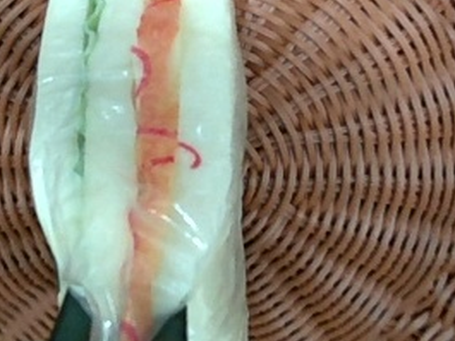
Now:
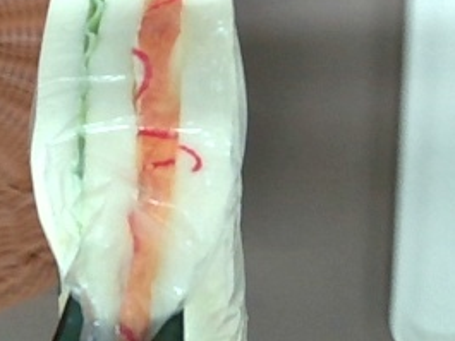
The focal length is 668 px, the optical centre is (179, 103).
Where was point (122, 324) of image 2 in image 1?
moved
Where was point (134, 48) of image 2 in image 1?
moved
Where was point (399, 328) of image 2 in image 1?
out of view
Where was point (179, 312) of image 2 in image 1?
moved
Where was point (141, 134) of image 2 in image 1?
moved
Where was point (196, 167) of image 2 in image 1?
moved
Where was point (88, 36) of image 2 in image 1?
moved
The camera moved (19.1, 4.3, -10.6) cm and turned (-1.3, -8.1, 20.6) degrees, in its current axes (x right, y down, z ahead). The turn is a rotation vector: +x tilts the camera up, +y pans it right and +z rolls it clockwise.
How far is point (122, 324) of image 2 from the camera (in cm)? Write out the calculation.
Same point in image 1: it moved, so can't triangulate
Estimated depth ≈ 13.3 cm
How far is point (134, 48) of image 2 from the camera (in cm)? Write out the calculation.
Same point in image 1: it moved, so can't triangulate
Estimated depth ≈ 16.3 cm
